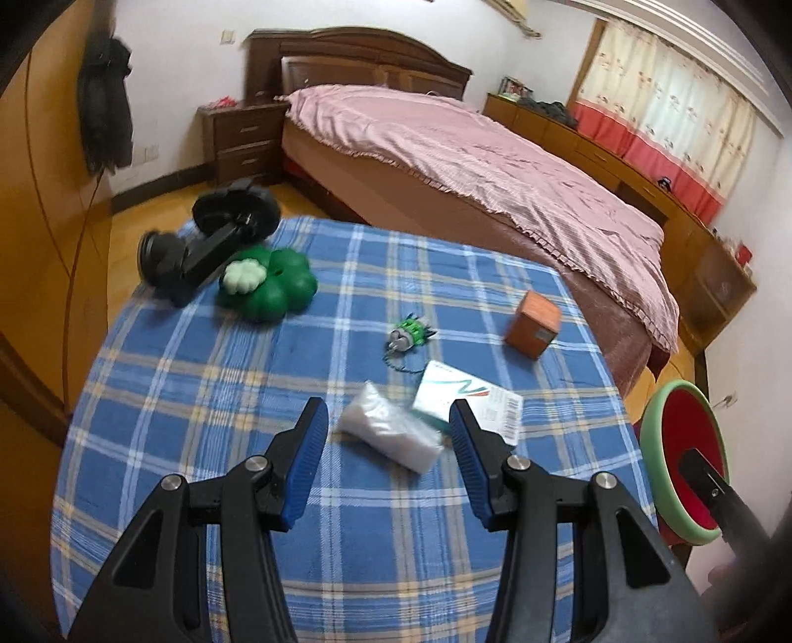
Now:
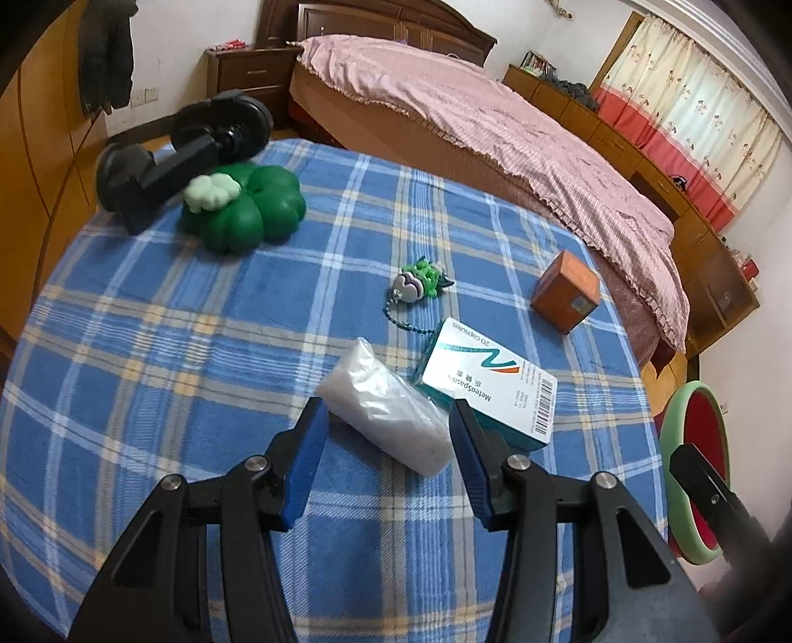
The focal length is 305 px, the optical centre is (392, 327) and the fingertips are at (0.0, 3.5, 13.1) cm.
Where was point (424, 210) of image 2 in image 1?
[411, 271]
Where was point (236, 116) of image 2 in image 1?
[250, 206]
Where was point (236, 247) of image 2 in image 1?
[268, 318]
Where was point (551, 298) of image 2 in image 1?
[519, 333]
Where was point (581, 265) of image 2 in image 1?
[543, 301]
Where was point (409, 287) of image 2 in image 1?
[401, 340]
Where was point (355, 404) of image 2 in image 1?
[366, 426]
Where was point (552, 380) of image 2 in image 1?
[518, 398]
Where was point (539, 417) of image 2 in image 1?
[507, 427]
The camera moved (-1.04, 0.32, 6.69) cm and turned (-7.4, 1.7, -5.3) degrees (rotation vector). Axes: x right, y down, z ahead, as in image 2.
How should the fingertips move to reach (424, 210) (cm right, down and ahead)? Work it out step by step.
Match in image 1: (411, 271)
Lens distortion: too large to triangulate
Depth by eye ≈ 26.8 cm
Right of the camera ≈ 3.0 cm
Down from the camera ≈ -10.9 cm
From the fingertips = (right, down, depth) − fingertips = (3.0, -10.9, 26.8) − (0.0, 3.5, 13.1) = (3.0, -14.4, 13.7) cm
Would the fingertips close on that exact spot? no
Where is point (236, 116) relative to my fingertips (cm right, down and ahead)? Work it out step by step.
Match in image 1: (250, 206)
Lens distortion: too large to triangulate
Depth by eye ≈ 19.1 cm
Right of the camera ≈ -13.5 cm
Down from the camera ≈ -18.3 cm
From the fingertips = (right, down, depth) − fingertips = (-13.5, -18.3, 19.1) − (0.0, 3.5, 13.1) = (-13.5, -21.8, 6.0) cm
Would the fingertips close on that exact spot? no
